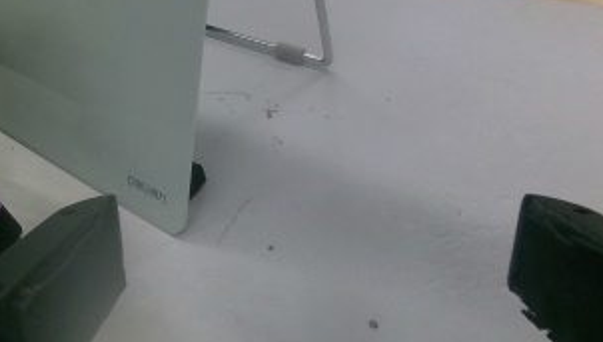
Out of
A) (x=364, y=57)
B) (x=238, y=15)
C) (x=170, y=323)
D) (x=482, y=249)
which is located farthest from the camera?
(x=238, y=15)

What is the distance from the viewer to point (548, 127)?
8.67 inches

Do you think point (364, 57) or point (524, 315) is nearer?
point (524, 315)

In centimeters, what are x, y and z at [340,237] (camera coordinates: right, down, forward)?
(1.5, 2.5, 16.7)

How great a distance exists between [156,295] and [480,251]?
11.8 centimetres

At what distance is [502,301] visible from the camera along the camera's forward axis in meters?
0.15

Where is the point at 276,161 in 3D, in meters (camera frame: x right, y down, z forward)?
(-0.012, -0.005, 0.201)

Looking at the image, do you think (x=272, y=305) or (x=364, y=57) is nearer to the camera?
(x=272, y=305)

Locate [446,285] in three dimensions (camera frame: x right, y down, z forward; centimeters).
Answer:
(5.0, 3.9, 15.2)

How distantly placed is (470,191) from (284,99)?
10.9cm

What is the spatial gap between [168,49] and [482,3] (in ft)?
0.90

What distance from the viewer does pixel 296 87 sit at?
0.25 metres

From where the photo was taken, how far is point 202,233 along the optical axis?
0.553 feet

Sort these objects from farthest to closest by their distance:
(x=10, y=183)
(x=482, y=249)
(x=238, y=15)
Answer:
(x=238, y=15) → (x=10, y=183) → (x=482, y=249)

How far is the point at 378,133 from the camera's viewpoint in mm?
218

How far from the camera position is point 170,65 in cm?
14.5

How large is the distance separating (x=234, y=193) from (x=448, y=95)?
0.435ft

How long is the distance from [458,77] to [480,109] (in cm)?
3.3

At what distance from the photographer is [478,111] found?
23.0 cm

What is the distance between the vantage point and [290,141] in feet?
0.70

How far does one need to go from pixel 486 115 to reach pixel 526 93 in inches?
1.32

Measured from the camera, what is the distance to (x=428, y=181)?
0.19m
